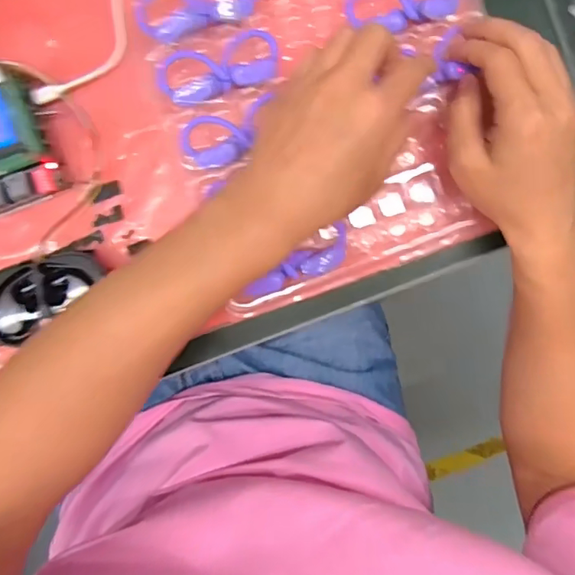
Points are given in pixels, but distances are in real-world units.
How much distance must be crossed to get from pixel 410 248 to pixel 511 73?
14.3cm

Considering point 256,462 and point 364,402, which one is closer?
point 256,462

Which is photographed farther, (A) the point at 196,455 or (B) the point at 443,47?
(A) the point at 196,455

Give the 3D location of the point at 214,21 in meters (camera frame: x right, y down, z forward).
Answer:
(-0.052, -0.187, 0.339)

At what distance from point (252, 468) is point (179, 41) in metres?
0.341

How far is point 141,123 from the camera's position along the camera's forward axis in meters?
0.393

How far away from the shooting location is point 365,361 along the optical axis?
1.871 feet

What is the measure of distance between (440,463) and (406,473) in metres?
0.783

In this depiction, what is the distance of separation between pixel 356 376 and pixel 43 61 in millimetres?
404

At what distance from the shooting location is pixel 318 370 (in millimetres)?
550

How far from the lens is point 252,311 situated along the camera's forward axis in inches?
16.25

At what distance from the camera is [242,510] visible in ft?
1.357

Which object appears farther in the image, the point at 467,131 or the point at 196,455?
the point at 196,455

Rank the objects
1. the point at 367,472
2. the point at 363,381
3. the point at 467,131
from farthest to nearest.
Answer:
the point at 363,381
the point at 367,472
the point at 467,131

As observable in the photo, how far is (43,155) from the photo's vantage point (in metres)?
0.373

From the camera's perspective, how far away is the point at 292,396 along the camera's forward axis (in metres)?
0.525

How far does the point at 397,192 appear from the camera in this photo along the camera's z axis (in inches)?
14.27

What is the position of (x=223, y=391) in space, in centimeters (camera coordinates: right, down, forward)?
(-5.9, 9.7, 53.0)

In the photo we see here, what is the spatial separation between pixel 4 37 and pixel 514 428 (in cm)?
50.9

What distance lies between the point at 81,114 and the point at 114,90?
0.100ft

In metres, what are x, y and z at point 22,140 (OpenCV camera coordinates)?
(-0.179, -0.103, 0.357)

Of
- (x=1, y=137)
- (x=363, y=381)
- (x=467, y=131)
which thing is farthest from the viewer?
(x=363, y=381)

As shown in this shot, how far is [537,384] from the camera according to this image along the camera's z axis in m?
0.396
